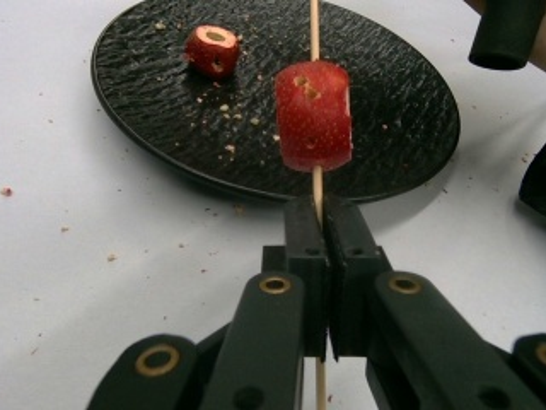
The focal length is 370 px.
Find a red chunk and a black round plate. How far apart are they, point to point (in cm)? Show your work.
Red chunk: at (313, 81), depth: about 8.2 cm
Black round plate: at (162, 101), depth: about 18.9 cm
Difference across the image: about 7.2 cm
Depth difference = 18.9 - 8.2 = 10.7 cm
Straight-line distance = sqrt(difference across the image^2 + depth difference^2) = sqrt(7.2^2 + 10.7^2) = 12.9 cm
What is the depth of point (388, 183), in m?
0.17
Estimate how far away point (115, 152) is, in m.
0.18
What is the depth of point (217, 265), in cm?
15.2
